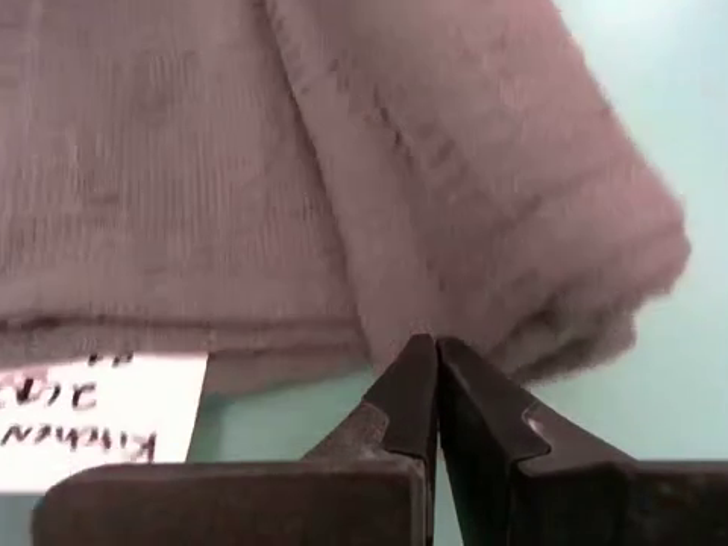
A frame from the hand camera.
- Which is farther away in this picture, the surface at column 698, row 266 or the surface at column 481, row 364? Return JSON.
- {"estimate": "surface at column 698, row 266"}
- does the surface at column 622, row 407 exceed 18 centimeters in distance from the camera
Return JSON.
- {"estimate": false}
- How far does the camera sit from the surface at column 522, row 401, in cm? Return JSON.
- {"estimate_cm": 7.3}
- how far apart the surface at column 522, row 401 and the surface at column 698, row 266
Measure in cm. Return JSON.
- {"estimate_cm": 10.4}
- The surface at column 686, row 53 — depth, in cm? Return JSON.
- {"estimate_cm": 16.8}
- i need the depth for the surface at column 381, row 496
Measure in cm. Return JSON.
- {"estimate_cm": 3.5}
- what is distance of the surface at column 689, row 62 to the camera
Measure in cm. Return JSON.
- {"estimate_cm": 16.7}
- Estimate how far the surface at column 686, row 53 lies from the surface at column 481, row 364 in the physical scene. Measure in cm. Return JSON.
- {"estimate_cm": 15.5}
